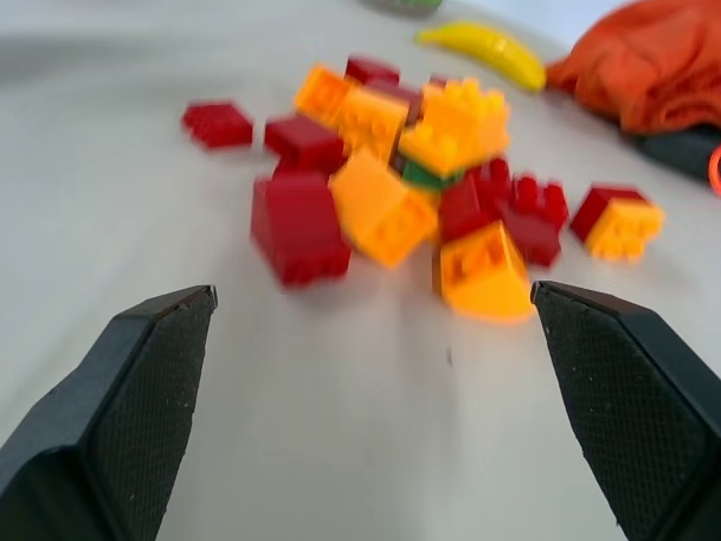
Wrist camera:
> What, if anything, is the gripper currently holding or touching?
The gripper is not holding anything.
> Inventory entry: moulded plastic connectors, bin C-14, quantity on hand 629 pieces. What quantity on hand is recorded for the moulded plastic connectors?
629 pieces
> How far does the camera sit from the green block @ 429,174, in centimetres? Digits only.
22.5
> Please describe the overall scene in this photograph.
A group of toy building blocks, mostly dark red and orange-yellow, lies on a pale surface. Behind them are a yellow banana-shaped object and a crumpled orange-red fabric item, both somewhat blurred. Two dark gripper fingers extend into view from the lower left and lower right.
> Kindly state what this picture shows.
The picture shows an open gripper facing a loose pile of colourful toy building blocks on a light-coloured surface.
